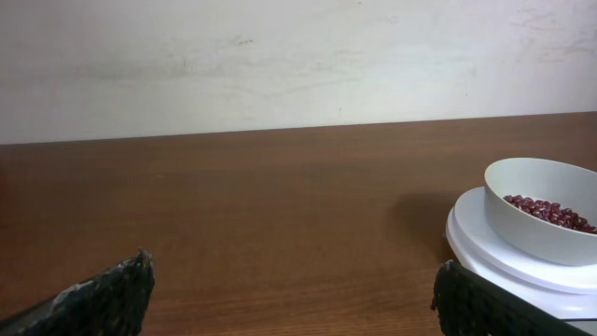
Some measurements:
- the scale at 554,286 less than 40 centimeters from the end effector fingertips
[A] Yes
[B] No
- [A] Yes
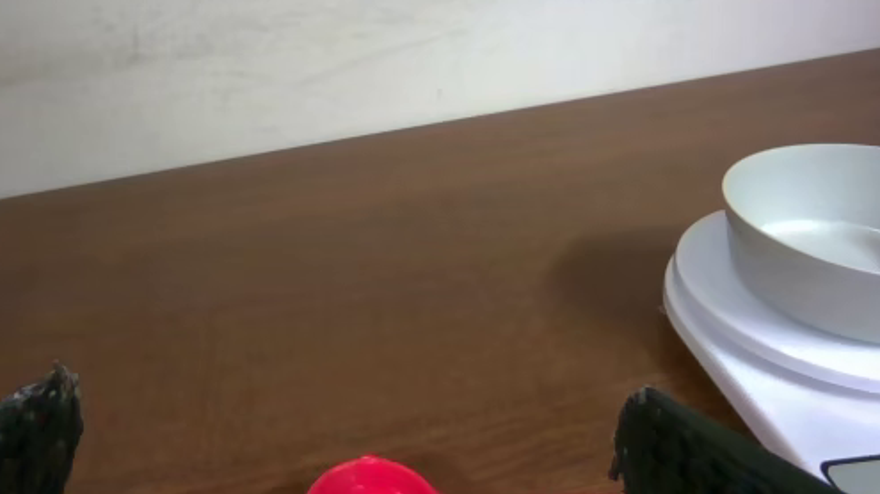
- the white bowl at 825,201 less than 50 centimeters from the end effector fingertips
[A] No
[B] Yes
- [B] Yes
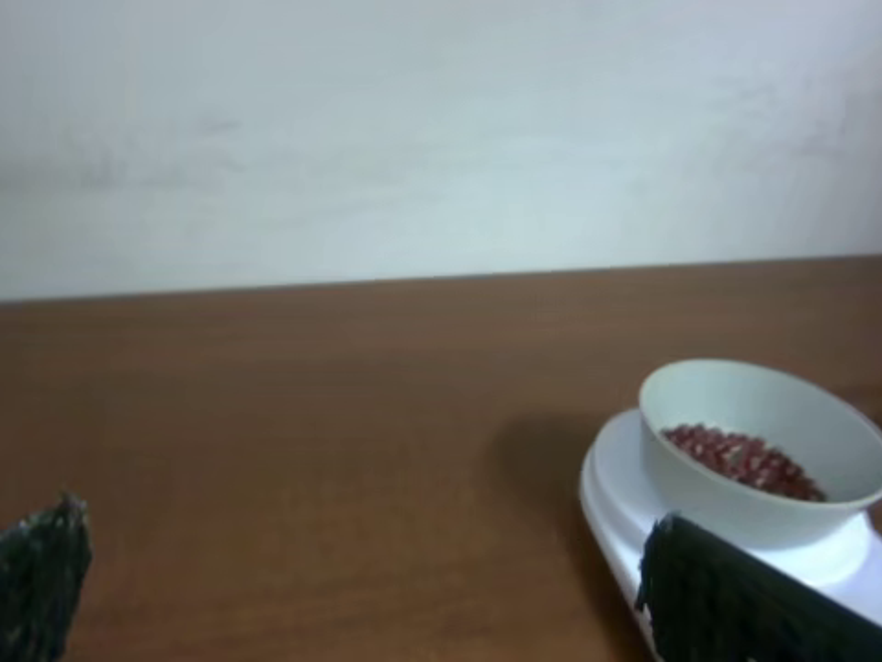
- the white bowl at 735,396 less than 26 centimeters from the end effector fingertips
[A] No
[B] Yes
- [A] No
